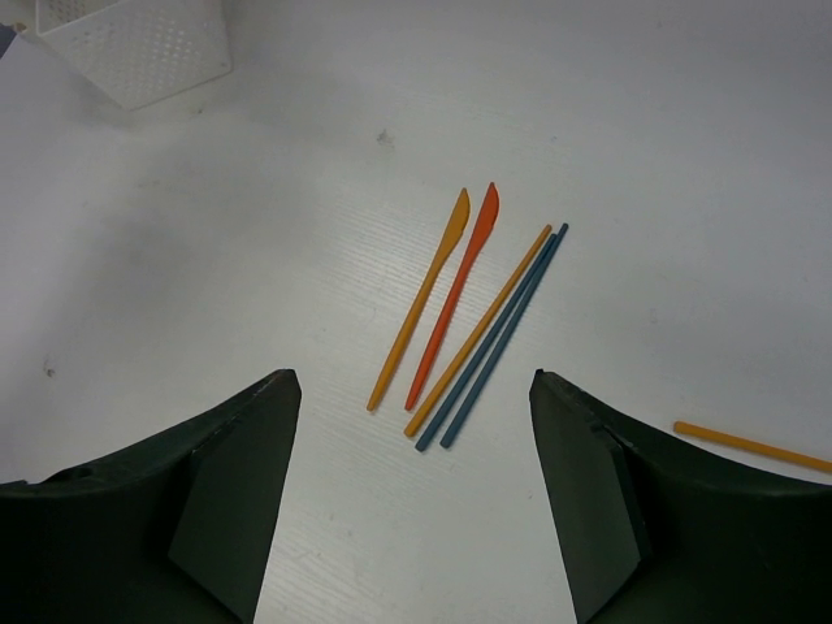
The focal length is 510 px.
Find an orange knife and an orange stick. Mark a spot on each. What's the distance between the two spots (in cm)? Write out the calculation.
Orange knife: pixel (423, 294), depth ≈ 38.9 cm
Orange stick: pixel (482, 325), depth ≈ 37.3 cm
Difference across the image ≈ 4.9 cm
Depth difference = 38.9 - 37.3 = 1.6 cm
Straight-line distance = √(difference across the image² + depth difference²) = √(4.9² + 1.6²) = 5.2 cm
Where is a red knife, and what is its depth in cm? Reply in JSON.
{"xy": [458, 289], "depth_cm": 38.5}
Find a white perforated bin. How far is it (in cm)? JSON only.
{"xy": [135, 46], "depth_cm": 44.0}
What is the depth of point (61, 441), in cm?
42.3
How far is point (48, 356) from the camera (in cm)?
44.9
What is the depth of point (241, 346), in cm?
41.2
